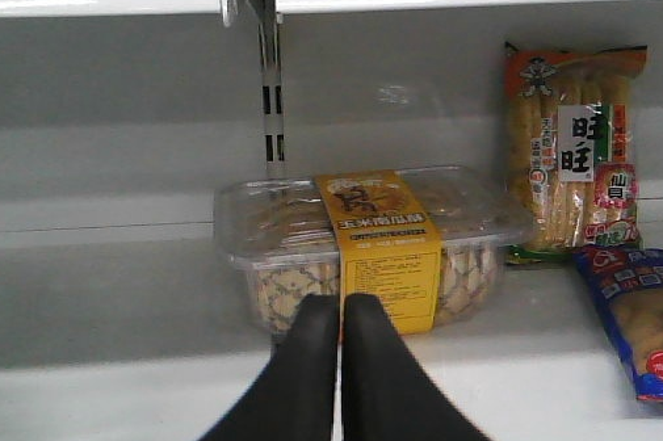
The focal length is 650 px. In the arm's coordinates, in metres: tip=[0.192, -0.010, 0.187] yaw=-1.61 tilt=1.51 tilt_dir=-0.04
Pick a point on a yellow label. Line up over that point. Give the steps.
Yellow label: pixel (374, 247)
Spot straight below the gripper: below the image
Error right in the image ~ 0.023 m
Error up in the image ~ 0.300 m
Image right, in the arm's axes = (cos(yaw), sin(yaw)) = (cos(-1.61), sin(-1.61)) = (-0.039, -0.999)
Image up, in the arm's axes = (-sin(yaw), cos(yaw)) = (0.999, -0.039)
Move = error right * image right + error up * image up = 0.023 * (-0.039, -0.999) + 0.300 * (0.999, -0.039) = (0.299, -0.035) m
New position = tip + move = (0.192, -0.010) + (0.299, -0.035) = (0.491, -0.045) m
Length of the move = sqrt(0.299**2 + (-0.035)**2) = 0.301 m
Lined up already (within 0.02 m)? 0.301 >= 0.02, so no
